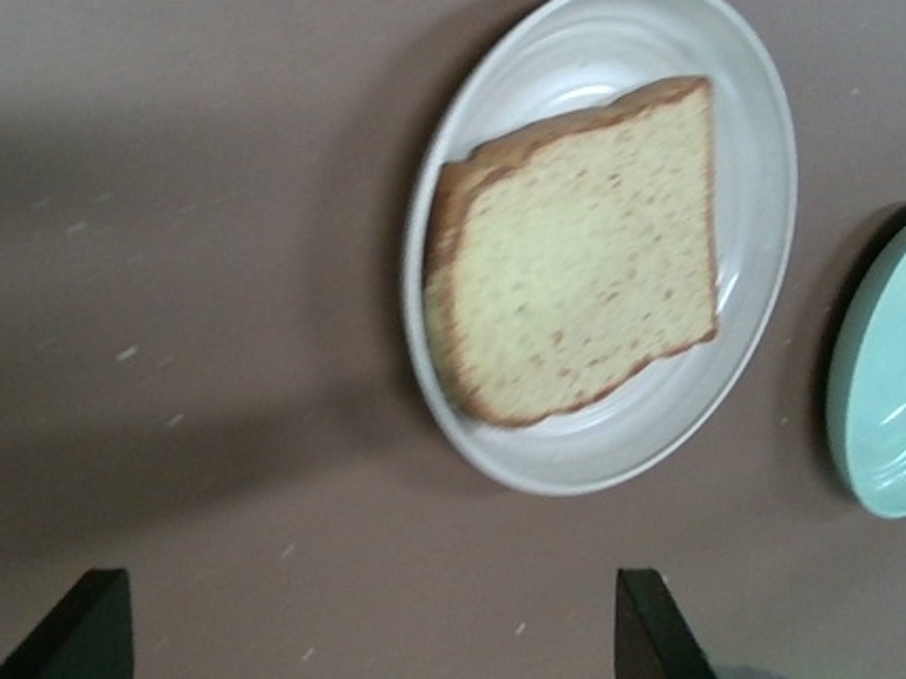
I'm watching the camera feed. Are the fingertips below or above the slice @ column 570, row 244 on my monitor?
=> below
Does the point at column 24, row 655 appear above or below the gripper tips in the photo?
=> below
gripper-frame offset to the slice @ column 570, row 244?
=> right: 0.062 metres / up: 0.061 metres / forward: 0.145 metres
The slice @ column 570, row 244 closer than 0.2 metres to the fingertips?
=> yes
